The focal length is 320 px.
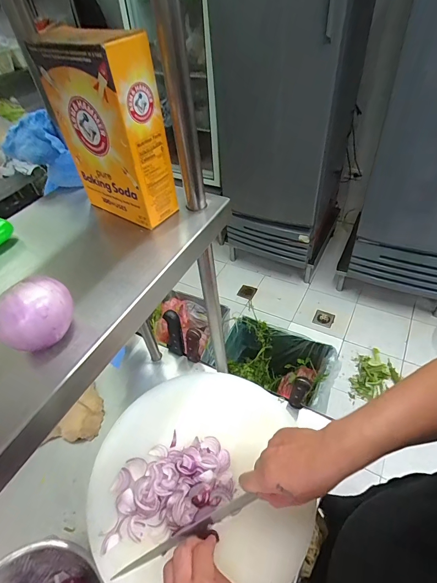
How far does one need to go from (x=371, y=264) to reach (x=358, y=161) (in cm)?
88.7

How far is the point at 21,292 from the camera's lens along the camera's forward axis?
239 millimetres

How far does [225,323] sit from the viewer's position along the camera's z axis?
116.2 centimetres

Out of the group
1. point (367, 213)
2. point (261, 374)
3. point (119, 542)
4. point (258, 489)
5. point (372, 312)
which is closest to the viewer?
point (258, 489)

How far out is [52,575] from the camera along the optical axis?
0.527 m

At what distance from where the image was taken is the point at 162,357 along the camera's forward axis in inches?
32.16

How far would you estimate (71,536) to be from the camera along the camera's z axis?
573 millimetres

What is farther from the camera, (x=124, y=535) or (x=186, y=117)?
(x=124, y=535)

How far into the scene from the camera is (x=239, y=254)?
7.807 feet

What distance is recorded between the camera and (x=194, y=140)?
345mm

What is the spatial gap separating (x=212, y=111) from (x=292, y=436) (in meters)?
1.913

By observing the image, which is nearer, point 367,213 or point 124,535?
point 124,535

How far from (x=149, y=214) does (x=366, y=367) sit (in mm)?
1586

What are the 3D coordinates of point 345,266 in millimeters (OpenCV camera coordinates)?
(735, -142, 1877)

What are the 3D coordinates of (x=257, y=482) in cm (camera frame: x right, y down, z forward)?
(5.2, 25.4, 43.0)

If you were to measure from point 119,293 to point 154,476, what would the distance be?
365mm

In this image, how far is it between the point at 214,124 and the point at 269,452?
1.927 metres

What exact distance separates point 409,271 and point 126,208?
1617mm

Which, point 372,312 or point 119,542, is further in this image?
point 372,312

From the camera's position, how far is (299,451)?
428mm

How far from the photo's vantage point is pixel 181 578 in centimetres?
37.6

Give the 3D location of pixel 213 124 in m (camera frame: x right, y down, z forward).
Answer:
(-0.032, -1.008, 1.962)

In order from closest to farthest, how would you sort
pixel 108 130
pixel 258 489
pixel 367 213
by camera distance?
pixel 108 130, pixel 258 489, pixel 367 213
